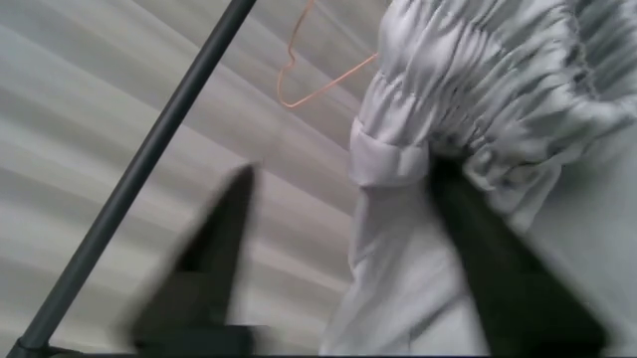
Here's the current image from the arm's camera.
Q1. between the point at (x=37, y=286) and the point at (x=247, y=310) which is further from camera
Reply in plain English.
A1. Of the point at (x=37, y=286) and the point at (x=247, y=310), the one farther from the camera is the point at (x=247, y=310).

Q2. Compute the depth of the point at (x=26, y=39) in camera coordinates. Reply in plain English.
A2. From the look of it, the point at (x=26, y=39) is 76.2 centimeters from the camera.

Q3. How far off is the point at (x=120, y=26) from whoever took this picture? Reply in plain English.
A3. The camera is separated from the point at (x=120, y=26) by 84.1 centimeters.

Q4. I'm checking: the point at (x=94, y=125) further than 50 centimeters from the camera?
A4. Yes

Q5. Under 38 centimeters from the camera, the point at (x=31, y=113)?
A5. No

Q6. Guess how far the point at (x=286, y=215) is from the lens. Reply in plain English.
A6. The camera sees the point at (x=286, y=215) at a depth of 111.7 centimeters.

